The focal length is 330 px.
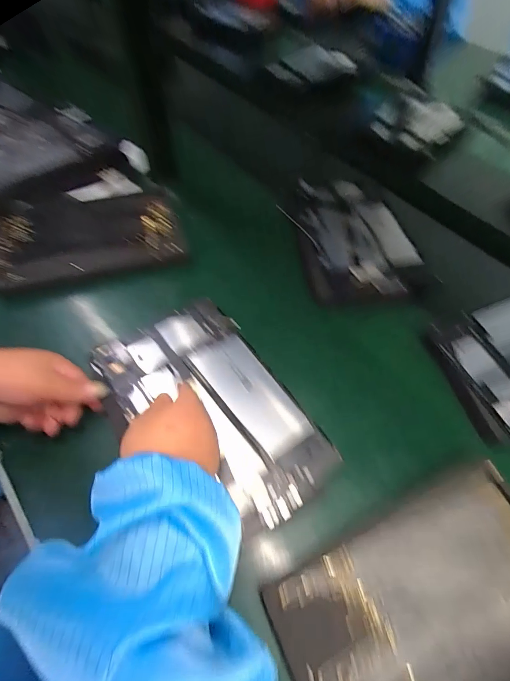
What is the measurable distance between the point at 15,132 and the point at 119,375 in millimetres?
480

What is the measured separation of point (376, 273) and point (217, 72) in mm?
791

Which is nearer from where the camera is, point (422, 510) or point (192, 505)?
point (192, 505)

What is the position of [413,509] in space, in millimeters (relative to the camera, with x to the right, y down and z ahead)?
(145, 156, 299)

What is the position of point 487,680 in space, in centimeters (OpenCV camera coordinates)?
(17.4, 25.4, 23.6)

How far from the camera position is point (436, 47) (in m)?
0.77

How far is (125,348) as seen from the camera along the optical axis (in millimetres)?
365

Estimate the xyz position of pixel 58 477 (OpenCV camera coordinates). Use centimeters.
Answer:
(-20.5, 14.3, 34.0)

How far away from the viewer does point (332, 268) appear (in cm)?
47.2

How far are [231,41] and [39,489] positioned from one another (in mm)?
1277

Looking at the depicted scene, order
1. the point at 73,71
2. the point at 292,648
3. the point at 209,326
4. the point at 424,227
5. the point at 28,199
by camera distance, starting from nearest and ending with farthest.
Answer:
the point at 292,648
the point at 209,326
the point at 28,199
the point at 424,227
the point at 73,71

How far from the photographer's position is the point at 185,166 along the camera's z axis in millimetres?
1209

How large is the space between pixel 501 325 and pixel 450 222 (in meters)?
0.23

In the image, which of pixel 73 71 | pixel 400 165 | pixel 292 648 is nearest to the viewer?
pixel 292 648

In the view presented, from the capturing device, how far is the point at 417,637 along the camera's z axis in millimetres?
246

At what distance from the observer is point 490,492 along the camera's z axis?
11.92 inches

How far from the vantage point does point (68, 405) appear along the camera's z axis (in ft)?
1.06

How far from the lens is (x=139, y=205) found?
0.52 meters

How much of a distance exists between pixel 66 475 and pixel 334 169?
0.72m

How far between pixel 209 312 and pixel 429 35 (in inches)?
31.08

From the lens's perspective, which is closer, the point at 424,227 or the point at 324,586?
the point at 324,586

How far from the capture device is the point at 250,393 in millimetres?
346

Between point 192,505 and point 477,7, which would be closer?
point 192,505
